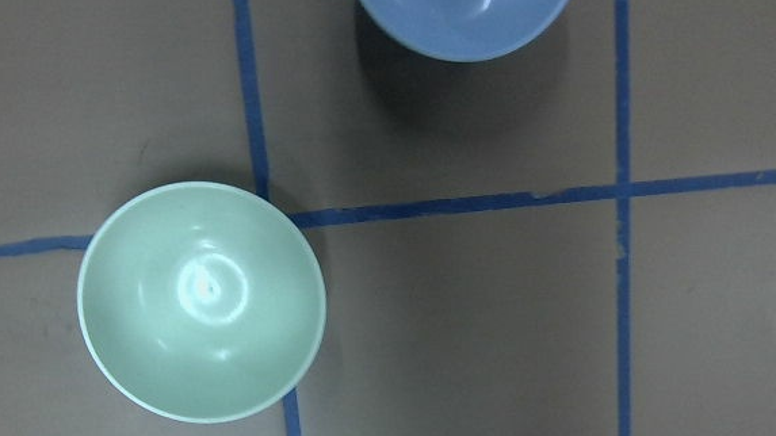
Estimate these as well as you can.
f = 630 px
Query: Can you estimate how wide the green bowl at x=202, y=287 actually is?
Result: 137 millimetres
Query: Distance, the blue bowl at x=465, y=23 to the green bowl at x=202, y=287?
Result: 231 millimetres
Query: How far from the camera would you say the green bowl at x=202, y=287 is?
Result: 400 millimetres
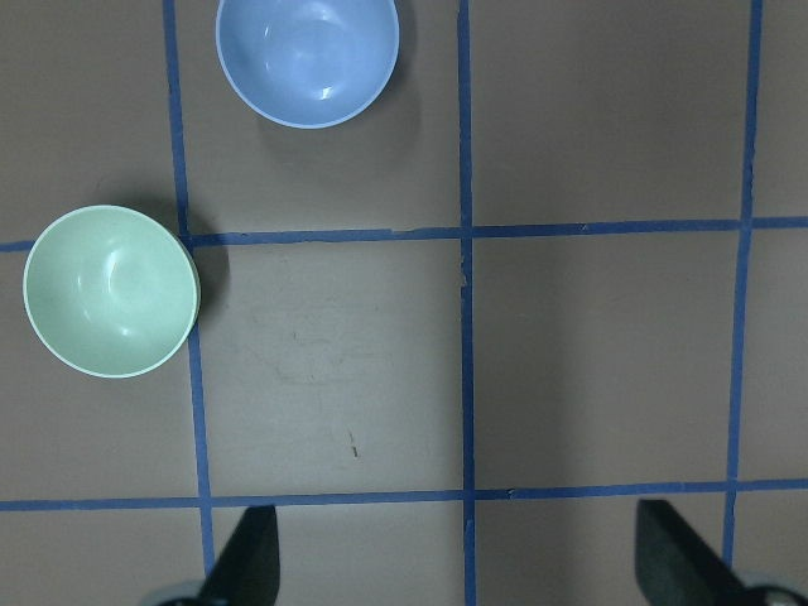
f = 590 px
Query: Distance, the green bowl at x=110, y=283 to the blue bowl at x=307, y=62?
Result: 252 millimetres
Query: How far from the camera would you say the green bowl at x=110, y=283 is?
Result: 505 millimetres
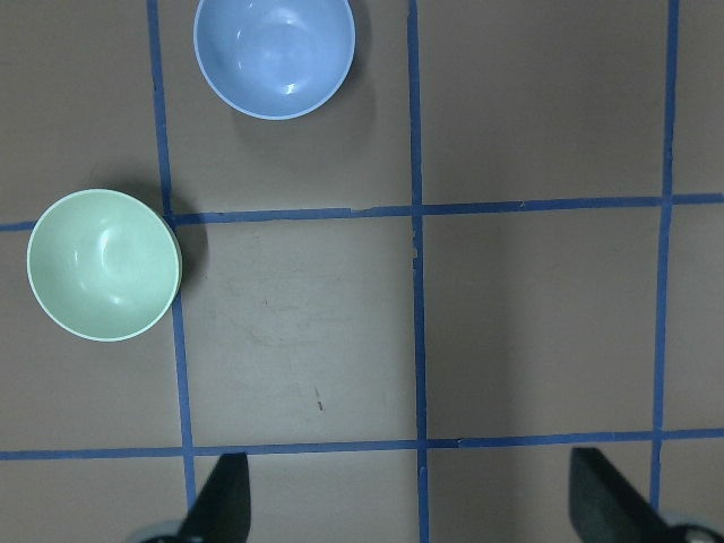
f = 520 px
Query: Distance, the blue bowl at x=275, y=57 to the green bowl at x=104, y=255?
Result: 252 millimetres
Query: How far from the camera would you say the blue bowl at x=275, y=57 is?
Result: 486 millimetres
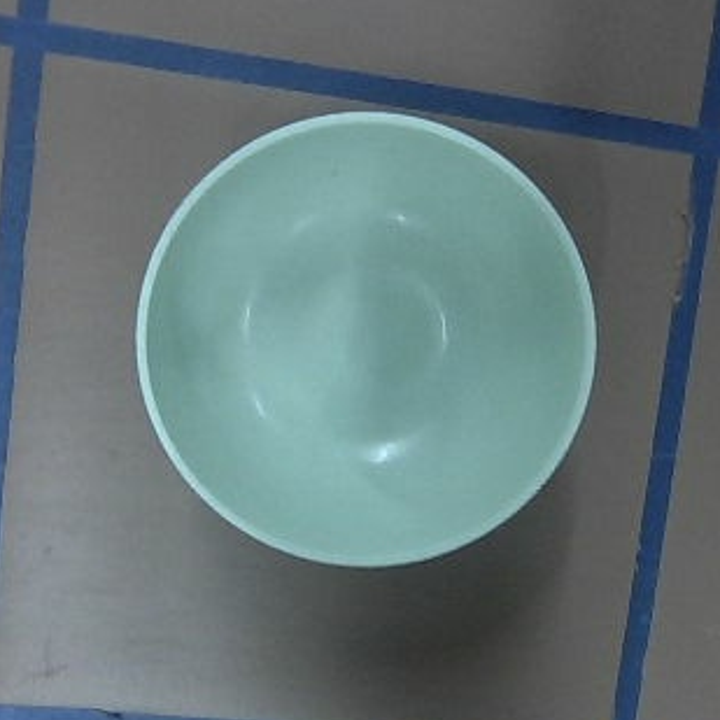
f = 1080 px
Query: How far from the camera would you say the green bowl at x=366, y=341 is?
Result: 386 millimetres
